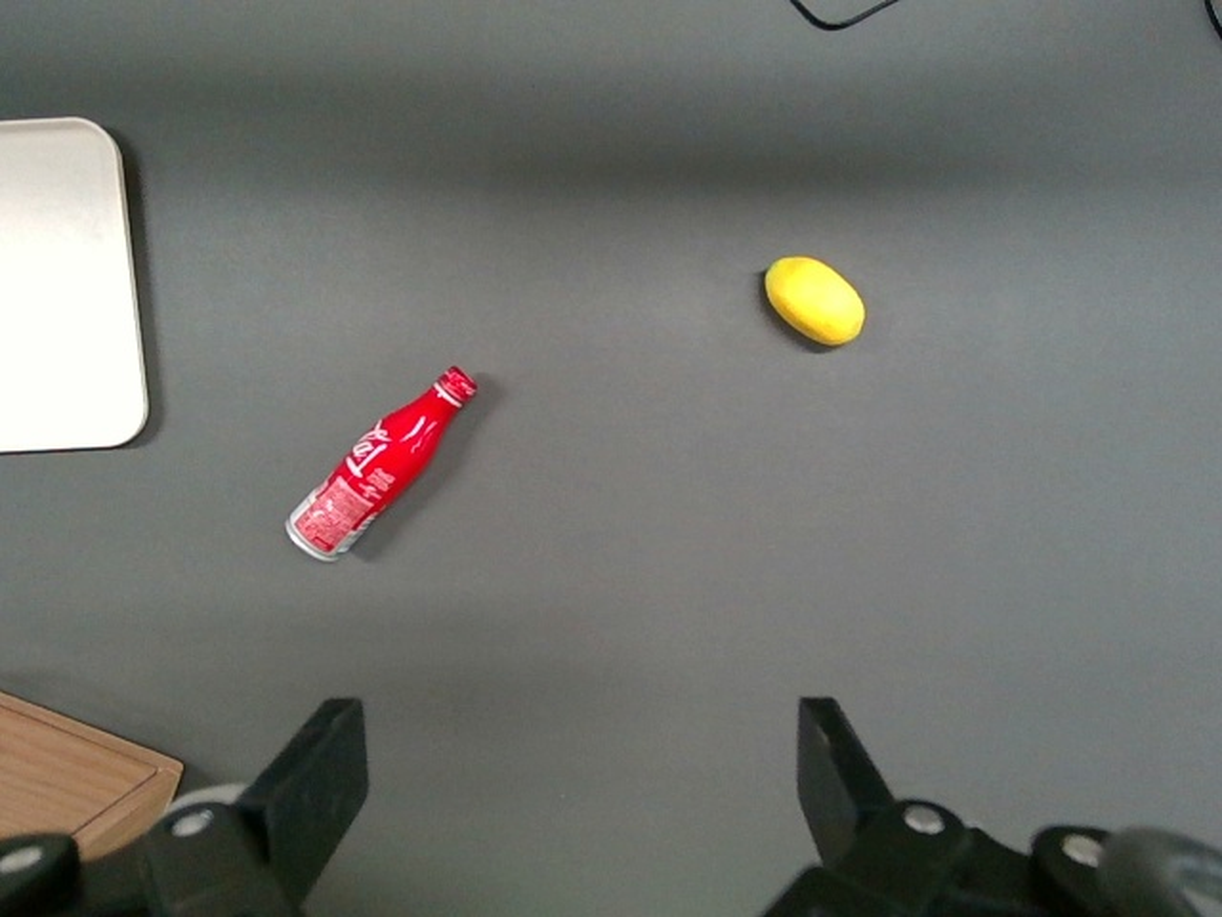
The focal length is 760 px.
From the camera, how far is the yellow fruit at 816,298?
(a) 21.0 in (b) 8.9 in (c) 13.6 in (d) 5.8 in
a
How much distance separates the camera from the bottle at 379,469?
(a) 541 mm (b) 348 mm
a
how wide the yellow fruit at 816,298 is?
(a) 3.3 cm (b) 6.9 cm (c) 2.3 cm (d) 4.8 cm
d
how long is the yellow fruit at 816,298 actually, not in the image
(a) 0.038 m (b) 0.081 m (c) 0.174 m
b
